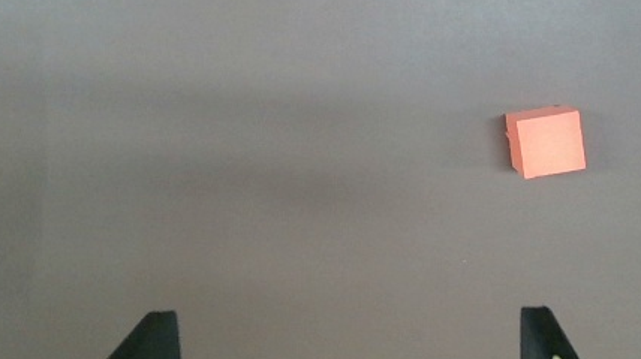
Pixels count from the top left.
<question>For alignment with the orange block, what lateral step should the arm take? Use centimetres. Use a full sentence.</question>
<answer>The lateral shift required before the jaws line up with the orange block is 16.5 cm to the right.</answer>
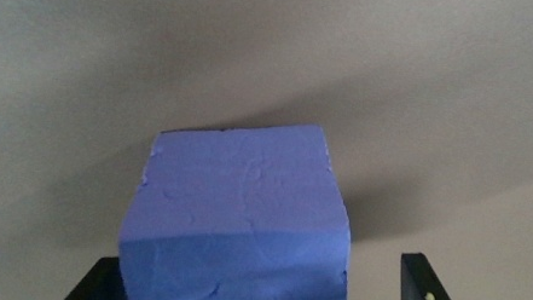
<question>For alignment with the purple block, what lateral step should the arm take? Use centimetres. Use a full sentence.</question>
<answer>The lateral shift required before the jaws line up with the purple block is 0.4 cm to the left.</answer>
